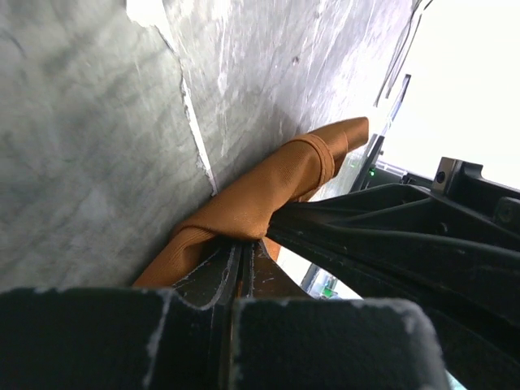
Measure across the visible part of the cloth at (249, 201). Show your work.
Physical span: about 2.2 cm
Endpoints: (234, 181), (268, 225)
Span in pixels = sqrt((268 - 234)^2 + (225 - 181)^2) = 56 px
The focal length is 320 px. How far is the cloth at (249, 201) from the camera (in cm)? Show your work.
Depth = focal length * physical span / span in pixels = 320 * 2.2 / 56 = 12.6 cm
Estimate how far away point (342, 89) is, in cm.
23.7
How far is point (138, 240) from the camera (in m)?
0.095
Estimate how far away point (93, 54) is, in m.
0.061
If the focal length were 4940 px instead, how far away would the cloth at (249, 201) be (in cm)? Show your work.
Depth = focal length * physical span / span in pixels = 4940 * 2.2 / 56 = 194.1 cm
